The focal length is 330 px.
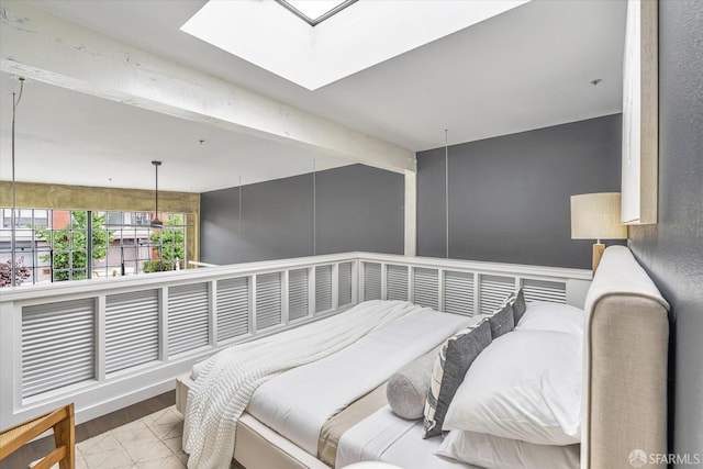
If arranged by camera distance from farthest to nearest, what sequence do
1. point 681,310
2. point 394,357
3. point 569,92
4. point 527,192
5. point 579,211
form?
point 527,192, point 569,92, point 579,211, point 394,357, point 681,310

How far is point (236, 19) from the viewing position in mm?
2057

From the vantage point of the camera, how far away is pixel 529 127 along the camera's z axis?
3.56 metres

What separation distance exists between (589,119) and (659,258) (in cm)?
328

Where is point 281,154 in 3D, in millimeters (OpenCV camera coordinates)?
(-1030, -1184, 4871)

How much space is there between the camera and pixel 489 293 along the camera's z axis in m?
3.27

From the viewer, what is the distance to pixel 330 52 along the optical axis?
2475 millimetres

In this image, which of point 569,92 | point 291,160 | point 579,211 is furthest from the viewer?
point 291,160

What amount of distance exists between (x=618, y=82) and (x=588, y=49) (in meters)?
0.71

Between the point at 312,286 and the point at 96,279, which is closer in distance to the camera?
the point at 96,279

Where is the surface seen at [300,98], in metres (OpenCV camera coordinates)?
(-0.43, -1.15, 2.79)

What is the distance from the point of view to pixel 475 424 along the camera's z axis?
3.45ft

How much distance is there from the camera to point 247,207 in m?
7.82

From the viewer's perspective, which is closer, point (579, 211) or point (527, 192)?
point (579, 211)

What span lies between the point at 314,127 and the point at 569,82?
7.00 feet

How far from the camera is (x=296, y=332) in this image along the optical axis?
2.27m

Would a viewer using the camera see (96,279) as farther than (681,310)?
Yes

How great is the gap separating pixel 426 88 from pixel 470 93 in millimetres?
391

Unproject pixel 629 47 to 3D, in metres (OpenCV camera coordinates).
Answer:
(1.06, -0.71, 1.25)

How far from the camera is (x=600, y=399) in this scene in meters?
0.55

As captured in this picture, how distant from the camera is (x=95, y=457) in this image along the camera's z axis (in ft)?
5.99

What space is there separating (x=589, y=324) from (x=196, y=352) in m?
2.92

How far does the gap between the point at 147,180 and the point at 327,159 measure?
436 cm
